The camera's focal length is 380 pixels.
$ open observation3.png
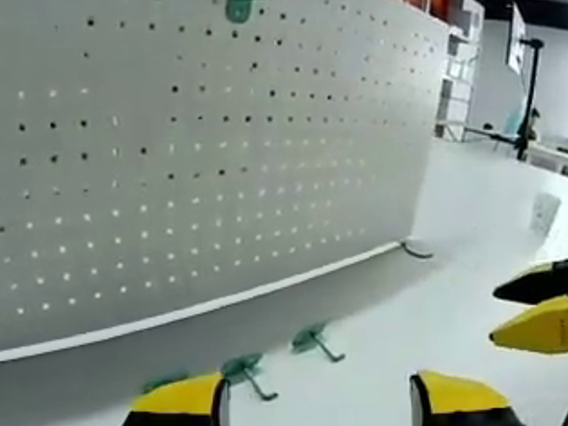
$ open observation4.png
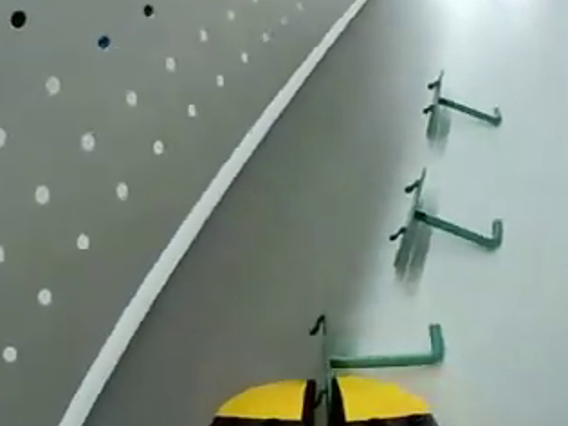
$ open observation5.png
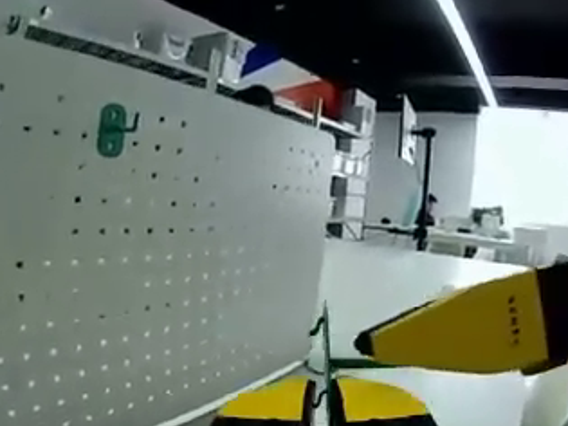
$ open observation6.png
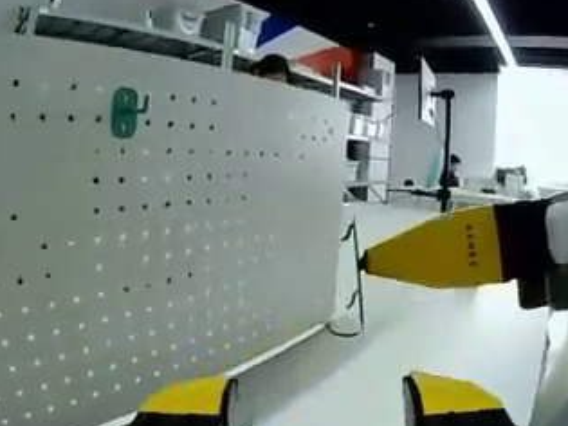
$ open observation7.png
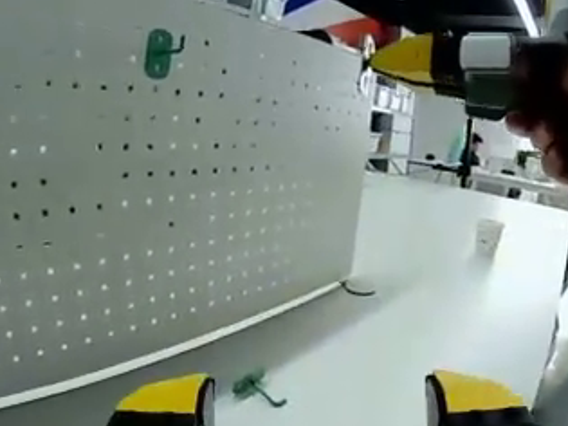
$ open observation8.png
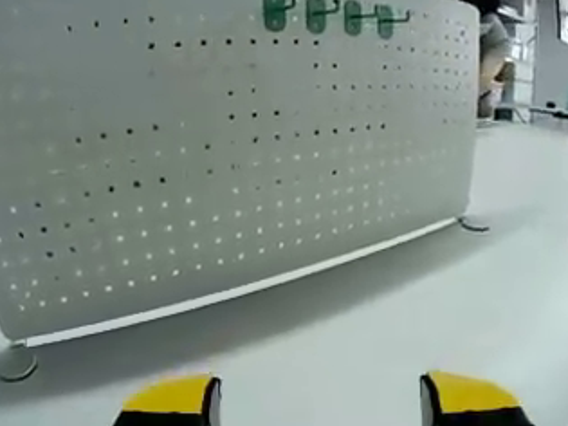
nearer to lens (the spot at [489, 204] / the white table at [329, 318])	the white table at [329, 318]
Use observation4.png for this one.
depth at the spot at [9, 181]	97 mm
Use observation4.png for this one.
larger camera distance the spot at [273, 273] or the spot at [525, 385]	the spot at [273, 273]
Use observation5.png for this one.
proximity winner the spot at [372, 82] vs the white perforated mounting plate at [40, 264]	the white perforated mounting plate at [40, 264]
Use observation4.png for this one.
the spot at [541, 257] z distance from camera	131 mm
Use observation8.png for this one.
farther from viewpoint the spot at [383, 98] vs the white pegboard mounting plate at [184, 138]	the spot at [383, 98]
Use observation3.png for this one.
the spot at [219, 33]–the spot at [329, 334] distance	311 mm
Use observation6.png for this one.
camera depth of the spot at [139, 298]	349 mm
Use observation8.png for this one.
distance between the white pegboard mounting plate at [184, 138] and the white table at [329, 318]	237 mm
